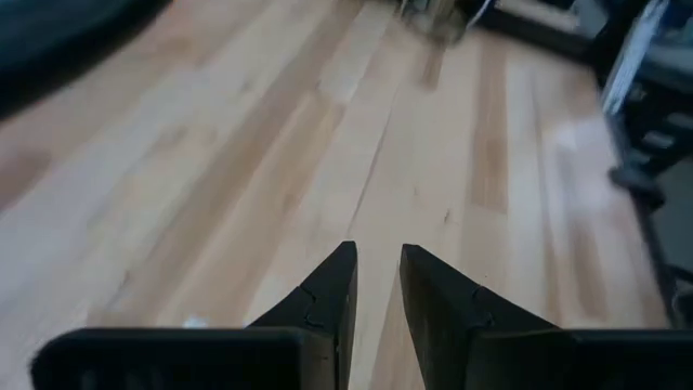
Is the distance from the camera to the surface at (576, 76) smaller than the distance from the camera to the surface at (31, 141)? Answer: No.
Distance of the surface at (619, 21) from camera < 0.38 m? Answer: No.
Please identify which of the surface at (81, 307) and the surface at (396, 264) is nearest the camera. Answer: The surface at (81, 307).
For this image, determine the depth of the surface at (164, 224). Answer: 0.247 m.
How far is the surface at (434, 146) from where the picture was taken? Answer: 0.358 m.
In the actual world, the surface at (434, 146) is how far from the surface at (576, 76)? Answer: 0.335 m.
